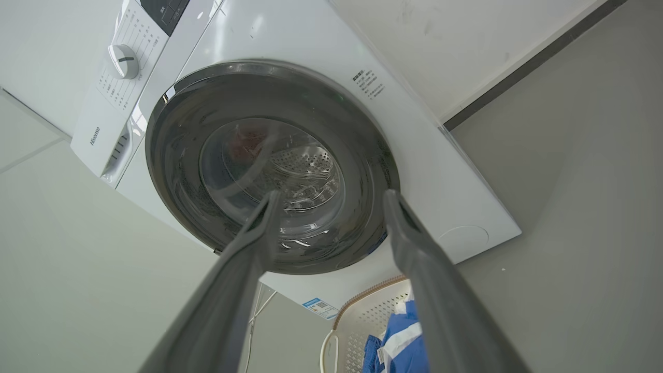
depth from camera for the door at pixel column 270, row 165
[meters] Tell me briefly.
Looks like 0.544 m.

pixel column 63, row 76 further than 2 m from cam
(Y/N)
N

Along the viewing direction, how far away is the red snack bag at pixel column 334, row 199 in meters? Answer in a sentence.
I can't tell, because I don't see any red snack bag.

